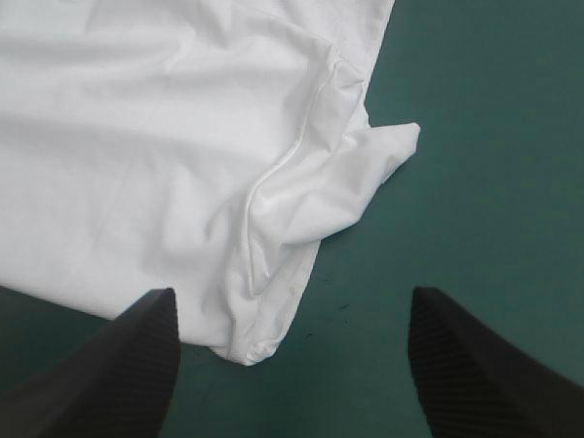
So which is further, the spot at (384, 261) or the spot at (494, 434)?
[A] the spot at (494, 434)
[B] the spot at (384, 261)
Answer: B
Depth estimate for the spot at (381, 294), please.
[A] 0.094 meters
[B] 0.147 meters
[C] 0.231 meters
[D] 0.364 meters
Answer: D
The spot at (99, 35): more than 0.2 meters from the lens or not?
[A] Yes
[B] No
Answer: A
How far is the spot at (305, 119) from where the picture was taken?
[A] 0.370 meters
[B] 0.760 meters
[C] 1.561 meters
[D] 3.206 meters
Answer: A
Find the depth of the spot at (414, 247).
[A] 1.146 meters
[B] 0.211 meters
[C] 0.652 meters
[D] 0.371 meters
Answer: D
How far is the spot at (211, 124) from where the picture was taken?
[A] 0.762 meters
[B] 0.186 meters
[C] 0.377 meters
[D] 0.092 meters
Answer: C
Between the spot at (211, 124) and the spot at (494, 434), how far is it?
[A] 0.654 meters
[B] 0.331 meters
Answer: B
